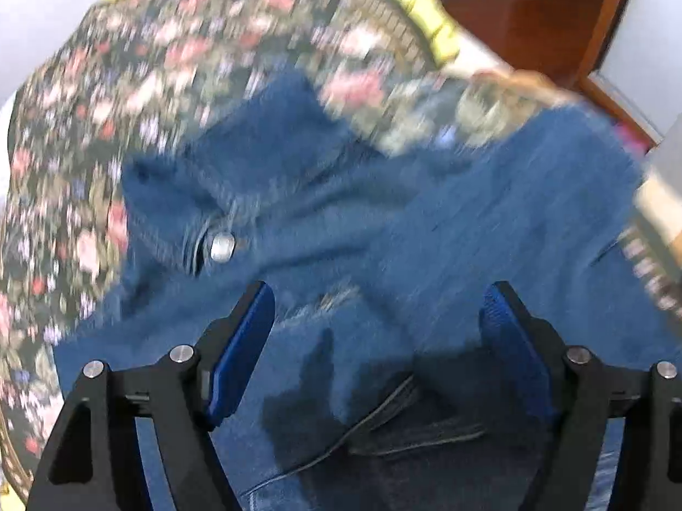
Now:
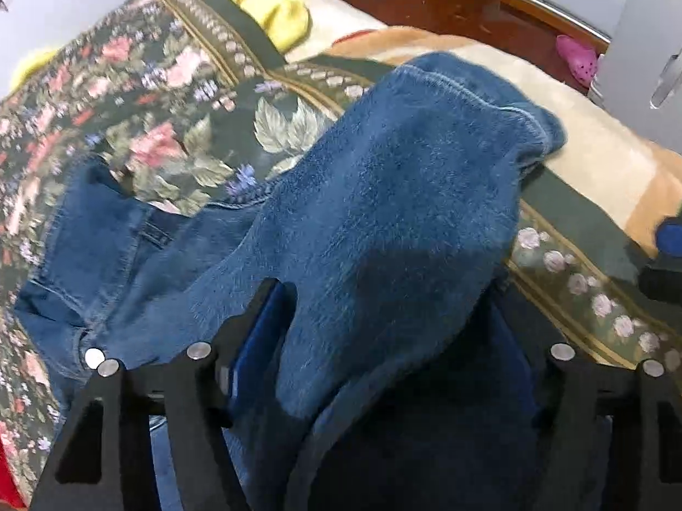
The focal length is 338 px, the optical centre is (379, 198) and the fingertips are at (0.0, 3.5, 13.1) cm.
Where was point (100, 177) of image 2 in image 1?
[308, 89]
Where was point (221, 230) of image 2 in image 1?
[433, 166]
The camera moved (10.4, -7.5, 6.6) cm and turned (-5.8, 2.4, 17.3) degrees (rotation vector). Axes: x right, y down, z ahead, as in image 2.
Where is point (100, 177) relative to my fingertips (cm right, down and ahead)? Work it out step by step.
Same point in image 1: (308, 89)
Lens distortion: too large to triangulate
Depth by eye ≈ 17.4 cm
Right of the camera ≈ -19.3 cm
Down from the camera ≈ -1.5 cm
From the fingertips = (right, down, depth) - fingertips = (-19.3, -1.5, 17.4) - (0.0, 3.5, 13.1) = (-19.3, -5.0, 4.3) cm
Between the fingers? no
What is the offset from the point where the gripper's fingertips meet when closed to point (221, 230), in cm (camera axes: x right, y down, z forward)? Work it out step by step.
Same point in image 1: (433, 166)
Lens distortion: too large to triangulate
Depth by eye ≈ 17.2 cm
Right of the camera ≈ -8.7 cm
Down from the camera ≈ 1.7 cm
From the fingertips = (right, down, depth) - fingertips = (-8.7, 1.7, 17.2) - (0.0, 3.5, 13.1) = (-8.7, -1.8, 4.1) cm
Between the fingers? no
